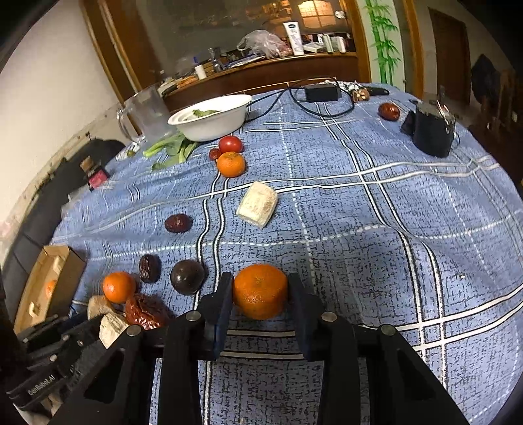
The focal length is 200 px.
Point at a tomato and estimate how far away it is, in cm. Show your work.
Location: (231, 144)
Edge pixels: (218, 145), (243, 143)
Apparent size = √((243 − 218)² + (145 − 143)²) = 25 px
Physical size ≈ 3.3 cm
Depth = focal length × physical size / apparent size = 200 × 3.3 / 25 = 26.4 cm
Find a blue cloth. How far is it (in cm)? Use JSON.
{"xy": [376, 229], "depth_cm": 11.9}
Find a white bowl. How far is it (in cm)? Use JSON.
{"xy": [211, 125], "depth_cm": 28.1}
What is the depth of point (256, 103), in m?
0.409
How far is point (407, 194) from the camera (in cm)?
14.3
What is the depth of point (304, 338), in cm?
7.1
